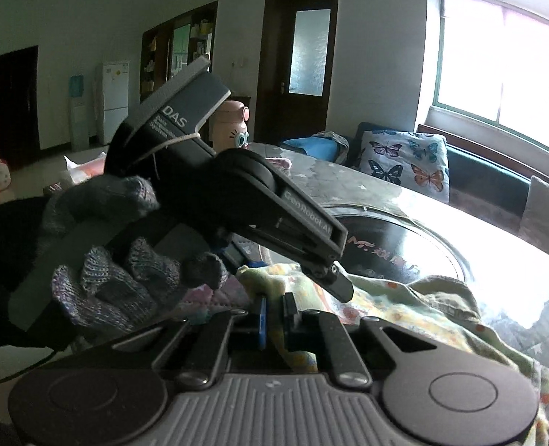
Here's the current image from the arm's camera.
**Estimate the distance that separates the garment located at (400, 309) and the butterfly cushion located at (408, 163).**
approximately 159.1 cm

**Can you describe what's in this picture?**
A black robot gripper is holding a piece of patterned cloth over a table in a room with a window, a door and a cushion in the background.

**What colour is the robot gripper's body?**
Black

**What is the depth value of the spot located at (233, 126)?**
approximately 62.4 cm

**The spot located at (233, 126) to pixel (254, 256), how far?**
approximately 41.2 cm

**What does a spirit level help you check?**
It helps you check whether a surface is perfectly horizontal or vertical.

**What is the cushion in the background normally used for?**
Leaning or resting on comfortably

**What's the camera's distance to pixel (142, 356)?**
approximately 5.9 cm

